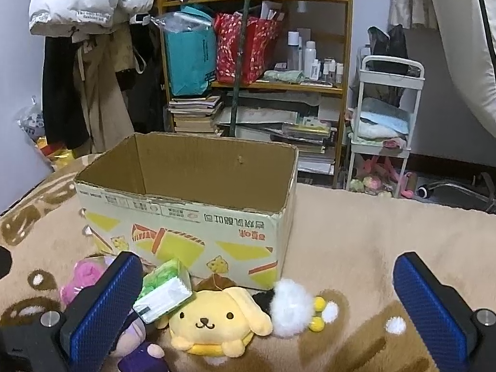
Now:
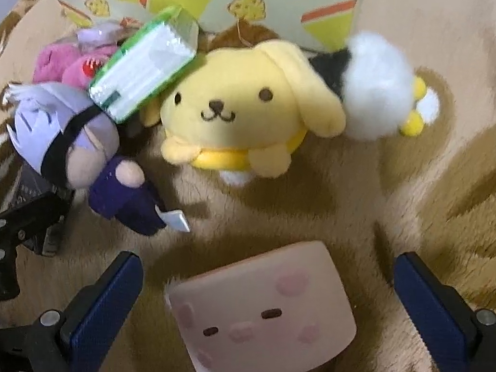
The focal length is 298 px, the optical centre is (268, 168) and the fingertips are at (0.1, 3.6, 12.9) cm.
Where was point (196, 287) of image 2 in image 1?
out of view
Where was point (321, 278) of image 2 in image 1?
out of view
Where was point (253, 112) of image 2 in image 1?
[223, 324]
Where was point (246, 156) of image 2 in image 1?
[220, 347]
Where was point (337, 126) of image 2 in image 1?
[268, 330]
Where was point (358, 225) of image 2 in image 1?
out of view
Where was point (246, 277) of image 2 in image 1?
out of view
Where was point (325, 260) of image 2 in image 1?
out of view
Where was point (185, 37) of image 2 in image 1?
[186, 284]
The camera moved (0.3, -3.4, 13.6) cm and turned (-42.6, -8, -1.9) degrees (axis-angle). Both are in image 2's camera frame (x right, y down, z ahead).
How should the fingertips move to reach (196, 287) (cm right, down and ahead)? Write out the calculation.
Same point in image 1: out of view, so can't triangulate
Depth by eye ~ 10.9 cm
Right of the camera ~ -2.9 cm
Down from the camera ~ 4.7 cm
From the fingertips = (right, down, depth) - fingertips = (-2.9, 4.7, 10.9) - (0.1, 3.6, 12.9) = (-3.0, 1.1, -2.0) cm
Between the fingers? maybe
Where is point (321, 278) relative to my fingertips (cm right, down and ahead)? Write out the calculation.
Same point in image 1: out of view, so can't triangulate
Depth by eye ~ 11.4 cm
Right of the camera ~ 2.2 cm
Down from the camera ~ 4.5 cm
From the fingertips = (right, down, depth) - fingertips = (2.2, 4.5, 11.4) - (0.1, 3.6, 12.9) = (2.1, 0.9, -1.5) cm
Between the fingers? maybe
